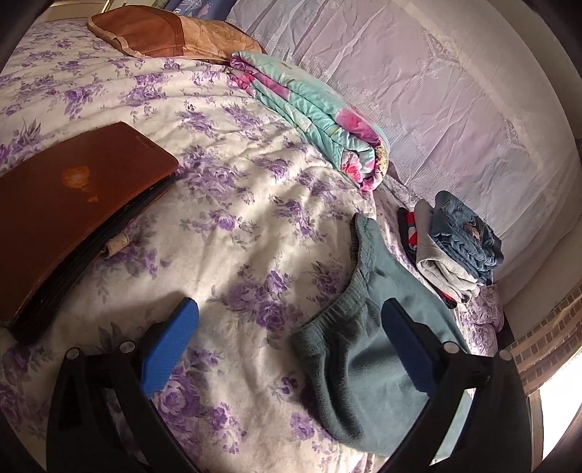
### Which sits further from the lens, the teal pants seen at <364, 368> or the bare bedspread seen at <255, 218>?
bare bedspread

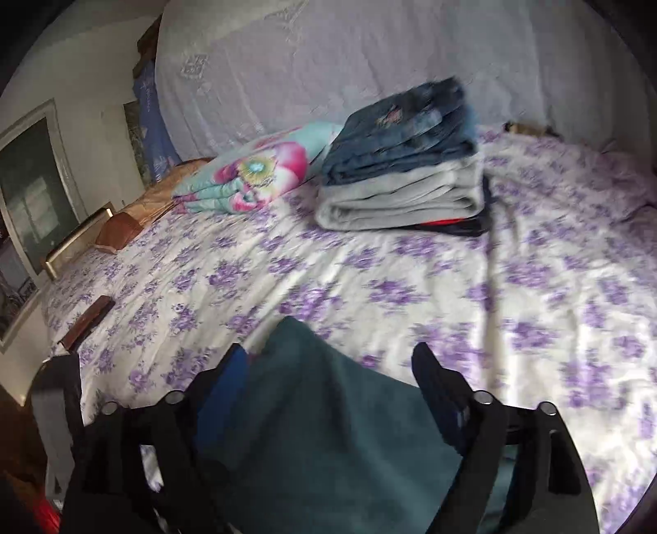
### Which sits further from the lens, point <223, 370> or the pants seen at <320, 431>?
pants seen at <320, 431>

